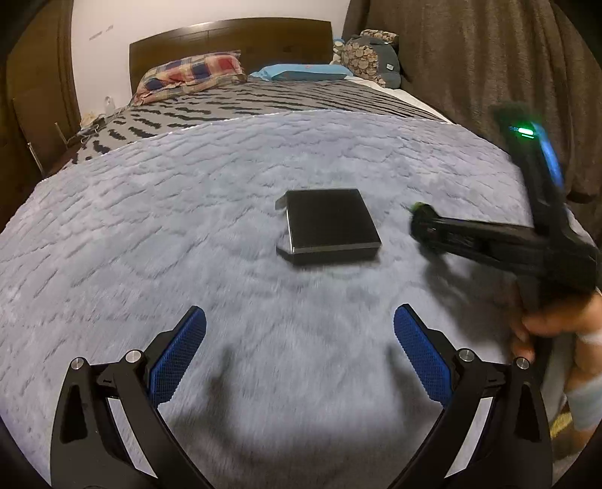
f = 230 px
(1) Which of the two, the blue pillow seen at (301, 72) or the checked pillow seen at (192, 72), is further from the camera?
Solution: the blue pillow
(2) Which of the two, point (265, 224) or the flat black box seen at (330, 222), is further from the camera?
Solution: point (265, 224)
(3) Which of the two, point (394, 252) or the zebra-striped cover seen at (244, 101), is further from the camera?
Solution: the zebra-striped cover seen at (244, 101)
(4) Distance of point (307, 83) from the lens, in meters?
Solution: 1.017 m
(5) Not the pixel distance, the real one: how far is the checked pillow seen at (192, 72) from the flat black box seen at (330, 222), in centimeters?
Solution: 130.0 cm
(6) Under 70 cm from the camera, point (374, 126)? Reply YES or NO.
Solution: YES
